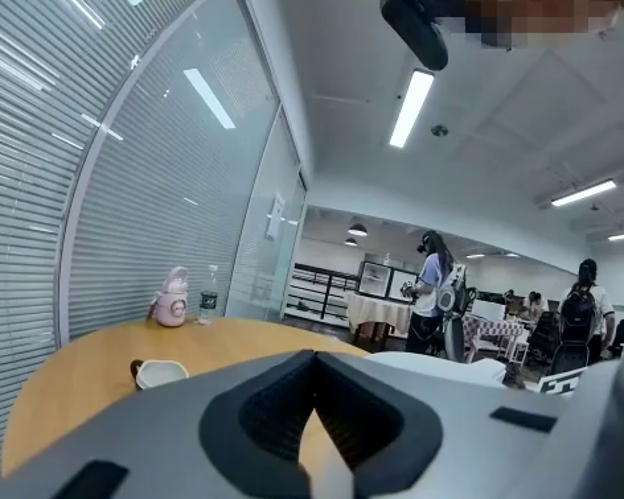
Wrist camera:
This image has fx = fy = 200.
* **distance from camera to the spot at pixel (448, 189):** 3.42 meters
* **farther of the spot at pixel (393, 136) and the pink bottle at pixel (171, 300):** The spot at pixel (393, 136)
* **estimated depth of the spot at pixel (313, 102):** 2.46 meters
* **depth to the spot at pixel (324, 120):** 3.11 meters
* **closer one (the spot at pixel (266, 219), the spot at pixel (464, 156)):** The spot at pixel (266, 219)
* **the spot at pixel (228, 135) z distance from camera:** 1.01 meters
